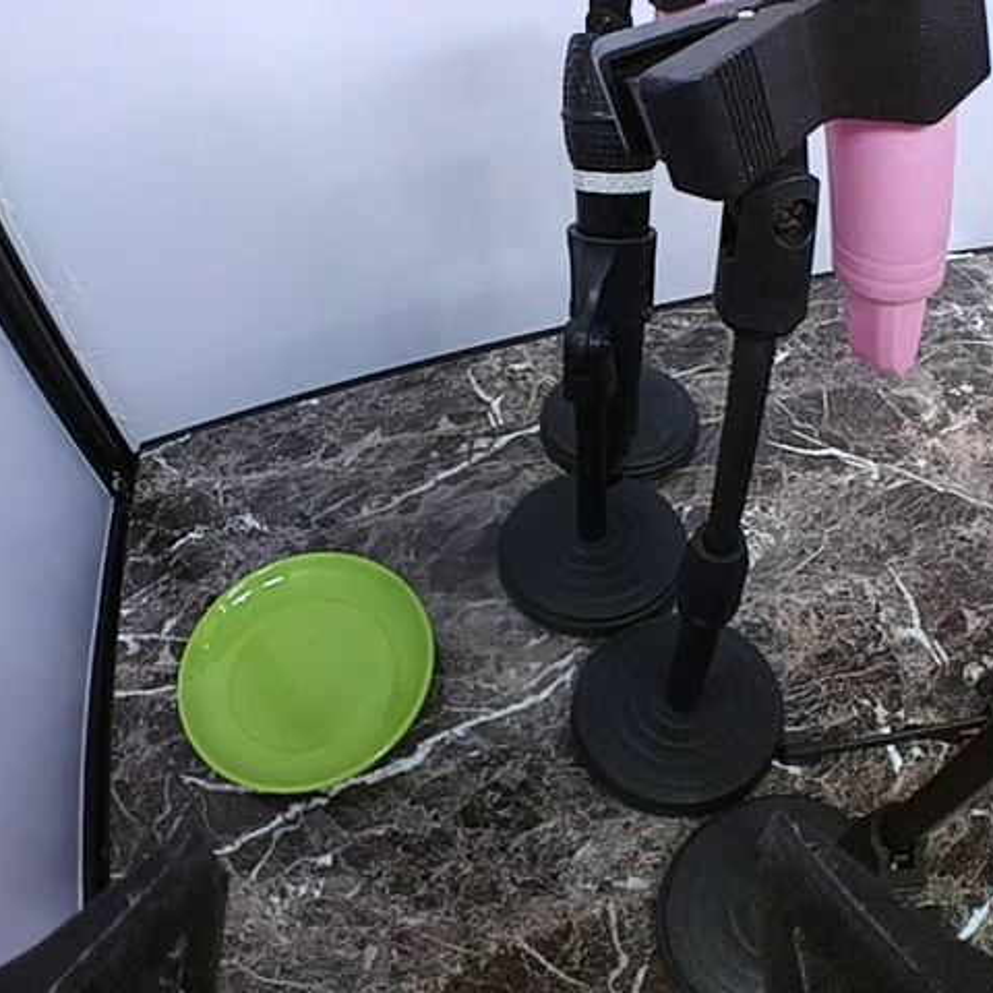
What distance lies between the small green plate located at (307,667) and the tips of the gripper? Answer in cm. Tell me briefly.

Approximately 30.9 cm.

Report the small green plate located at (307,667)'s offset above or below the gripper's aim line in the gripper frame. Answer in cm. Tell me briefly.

Move the gripper 15.5 cm down.

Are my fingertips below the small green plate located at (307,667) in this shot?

Yes.

